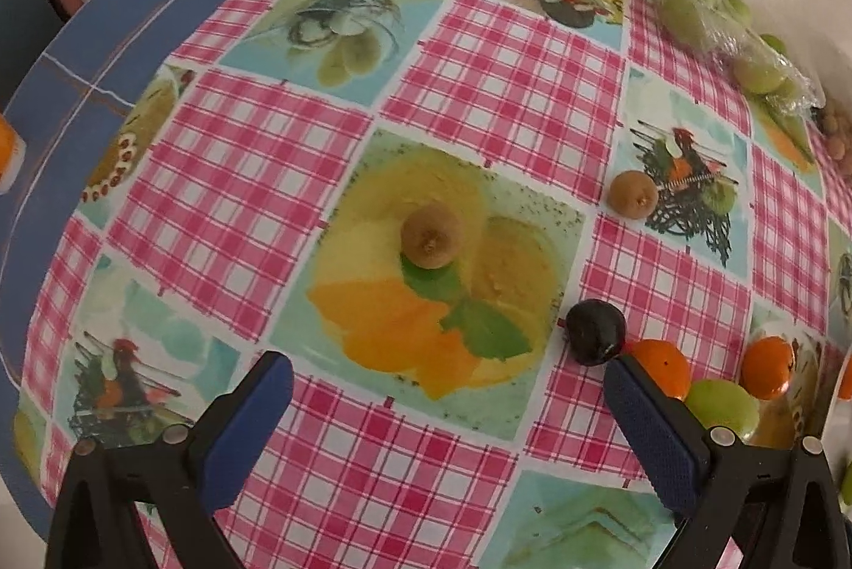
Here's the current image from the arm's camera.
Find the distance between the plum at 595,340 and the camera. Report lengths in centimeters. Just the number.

13.9

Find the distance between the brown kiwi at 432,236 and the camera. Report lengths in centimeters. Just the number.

14.3

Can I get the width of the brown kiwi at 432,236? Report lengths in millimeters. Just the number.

24

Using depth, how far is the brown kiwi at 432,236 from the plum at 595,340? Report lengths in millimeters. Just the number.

78

